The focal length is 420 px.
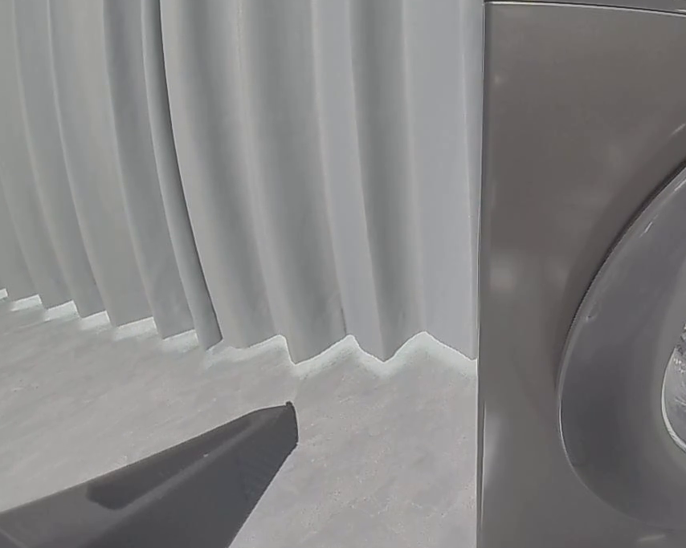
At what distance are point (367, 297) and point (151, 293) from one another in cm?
56.3

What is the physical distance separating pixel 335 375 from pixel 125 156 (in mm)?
679

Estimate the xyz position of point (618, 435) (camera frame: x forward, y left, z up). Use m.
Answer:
(0.278, -0.207, -0.140)

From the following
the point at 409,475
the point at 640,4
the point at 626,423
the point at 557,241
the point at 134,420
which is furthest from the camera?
the point at 134,420

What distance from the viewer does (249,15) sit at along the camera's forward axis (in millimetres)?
706

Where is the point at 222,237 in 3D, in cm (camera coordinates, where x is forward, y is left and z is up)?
(96.9, 27.3, 7.5)

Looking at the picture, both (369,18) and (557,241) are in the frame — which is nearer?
(557,241)

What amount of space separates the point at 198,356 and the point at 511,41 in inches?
42.80

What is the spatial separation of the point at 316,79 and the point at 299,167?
18.0 cm

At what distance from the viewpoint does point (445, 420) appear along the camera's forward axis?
82.0 cm

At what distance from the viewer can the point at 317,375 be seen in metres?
1.00

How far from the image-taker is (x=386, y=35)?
2.267 feet

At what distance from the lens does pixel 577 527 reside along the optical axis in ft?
1.29

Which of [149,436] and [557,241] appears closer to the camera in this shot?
[557,241]

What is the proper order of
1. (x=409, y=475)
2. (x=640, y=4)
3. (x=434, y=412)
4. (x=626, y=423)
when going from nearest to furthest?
1. (x=640, y=4)
2. (x=626, y=423)
3. (x=409, y=475)
4. (x=434, y=412)

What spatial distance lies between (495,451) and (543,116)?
0.30 m

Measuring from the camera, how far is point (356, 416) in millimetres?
876

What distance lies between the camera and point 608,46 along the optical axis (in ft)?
0.57

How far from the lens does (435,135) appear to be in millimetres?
740

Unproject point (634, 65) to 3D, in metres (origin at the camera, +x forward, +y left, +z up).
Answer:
(0.174, -0.157, 0.116)

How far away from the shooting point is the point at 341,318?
1.05 metres

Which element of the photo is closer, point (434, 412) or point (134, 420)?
point (434, 412)

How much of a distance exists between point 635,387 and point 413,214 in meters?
0.64
